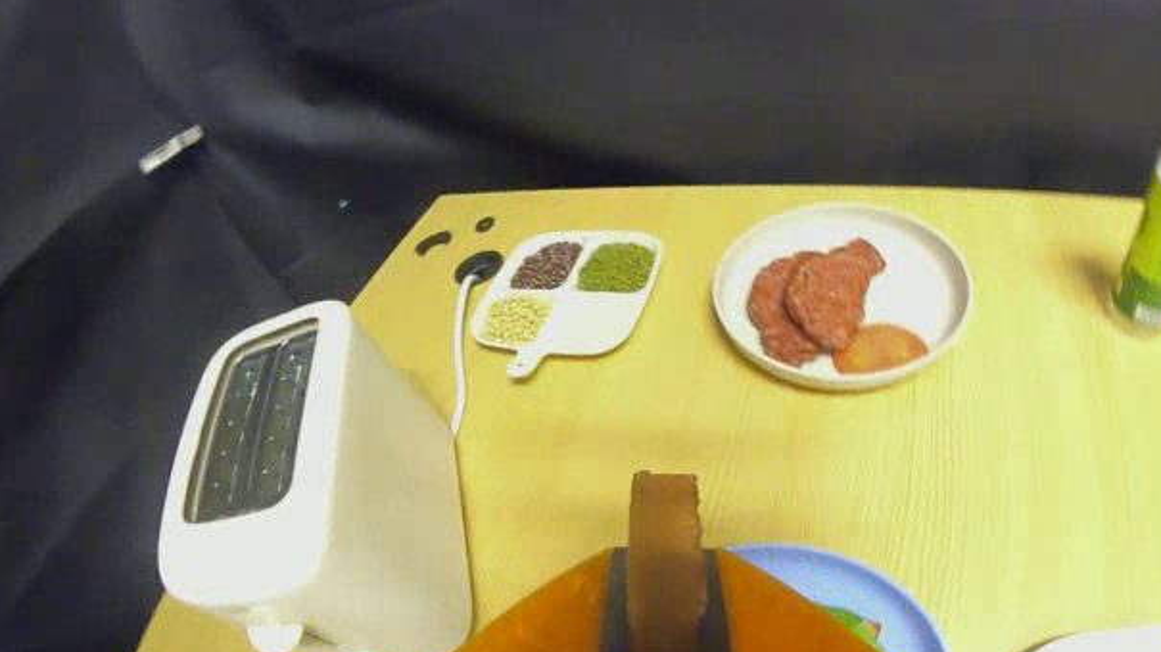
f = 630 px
**the small divided dish at pixel <561, 303> how wide
(in m) Answer in JSON.**
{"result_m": 0.180}

**The toaster at pixel <315, 505> is how far from the blue plate at pixel <826, 576>? (in m) Answer in JSON.**
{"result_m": 0.263}

**Of the small divided dish at pixel <561, 303> and the toaster, which one is farther from the camera? Answer in JSON.**
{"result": "small divided dish"}

